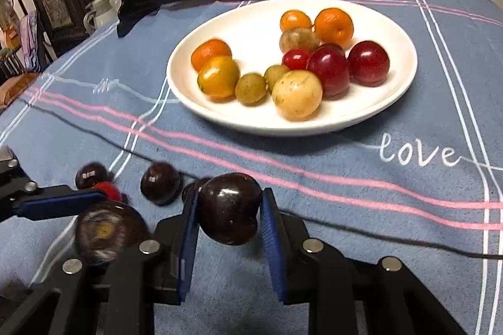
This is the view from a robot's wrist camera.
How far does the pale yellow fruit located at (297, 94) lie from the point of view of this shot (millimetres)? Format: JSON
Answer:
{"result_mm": 185}
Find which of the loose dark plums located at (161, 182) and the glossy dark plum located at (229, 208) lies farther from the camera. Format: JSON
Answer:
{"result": "loose dark plums"}
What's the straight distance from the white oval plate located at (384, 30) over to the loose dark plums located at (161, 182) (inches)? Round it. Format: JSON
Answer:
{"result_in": 11}
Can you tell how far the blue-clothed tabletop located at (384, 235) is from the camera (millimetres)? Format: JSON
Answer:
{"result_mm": 129}
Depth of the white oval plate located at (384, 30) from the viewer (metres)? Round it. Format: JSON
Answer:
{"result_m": 0.24}
